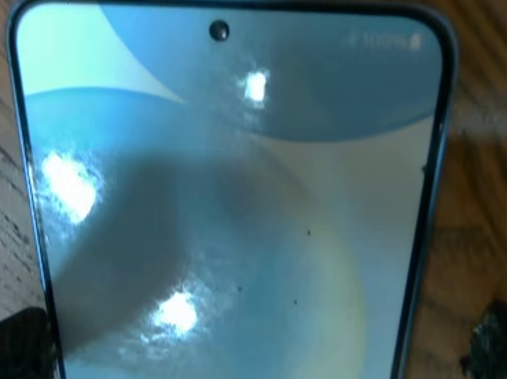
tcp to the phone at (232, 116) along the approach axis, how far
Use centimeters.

0.7 cm

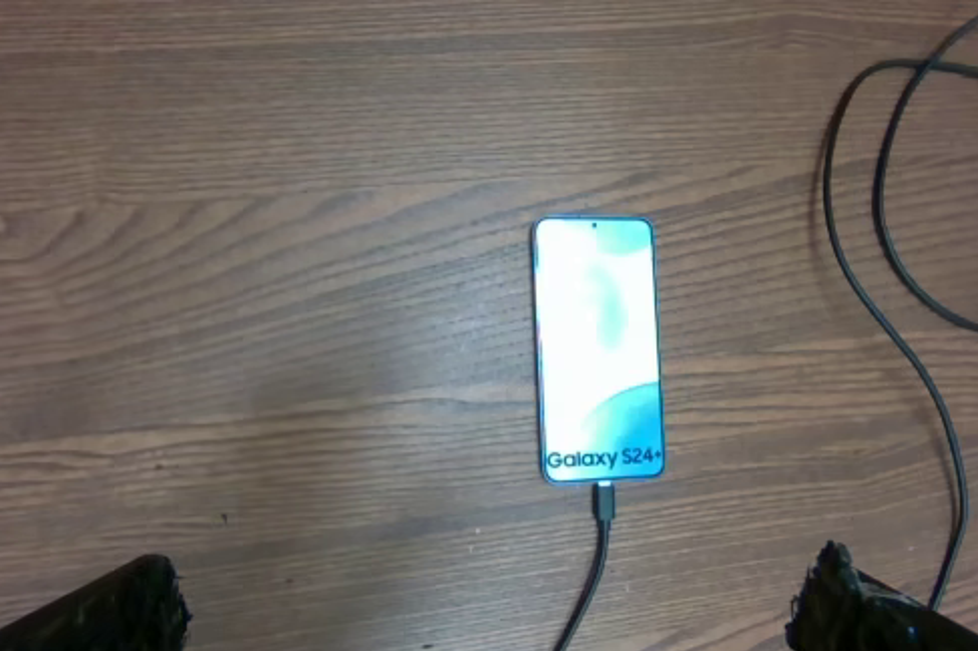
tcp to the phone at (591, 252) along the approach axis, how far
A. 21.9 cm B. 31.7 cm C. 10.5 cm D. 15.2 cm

B

